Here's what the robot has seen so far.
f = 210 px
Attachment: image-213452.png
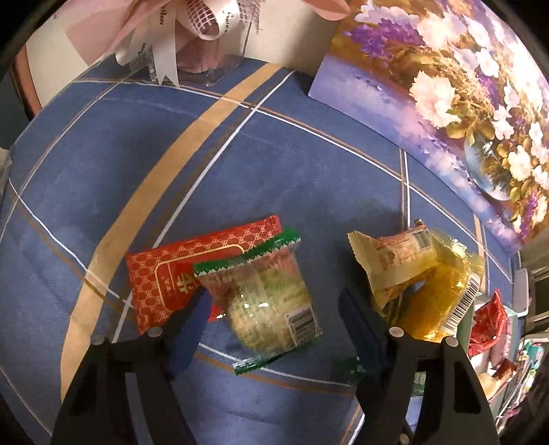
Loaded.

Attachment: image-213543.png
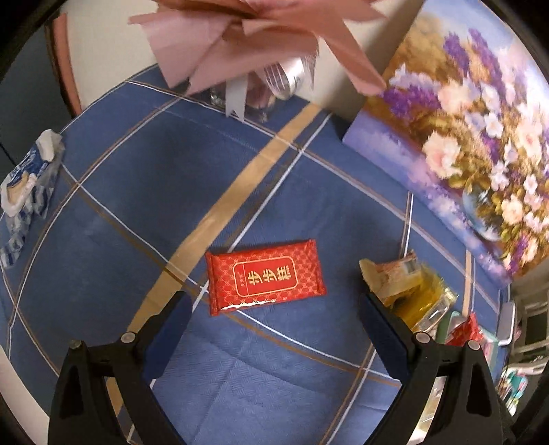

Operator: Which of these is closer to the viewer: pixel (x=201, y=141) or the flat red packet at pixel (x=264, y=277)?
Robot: the flat red packet at pixel (x=264, y=277)
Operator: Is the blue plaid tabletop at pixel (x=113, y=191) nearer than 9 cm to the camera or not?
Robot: no
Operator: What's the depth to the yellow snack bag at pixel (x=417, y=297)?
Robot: 18.4 cm
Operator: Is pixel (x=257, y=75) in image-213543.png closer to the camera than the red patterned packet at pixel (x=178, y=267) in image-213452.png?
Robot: no
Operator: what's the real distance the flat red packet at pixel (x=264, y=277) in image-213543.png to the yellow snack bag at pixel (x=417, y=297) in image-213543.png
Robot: 16.8 cm
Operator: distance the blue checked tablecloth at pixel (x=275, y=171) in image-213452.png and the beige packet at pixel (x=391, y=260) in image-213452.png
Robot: 11.9 cm
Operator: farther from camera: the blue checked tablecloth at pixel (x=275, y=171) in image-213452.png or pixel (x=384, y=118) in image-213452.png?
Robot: pixel (x=384, y=118) in image-213452.png
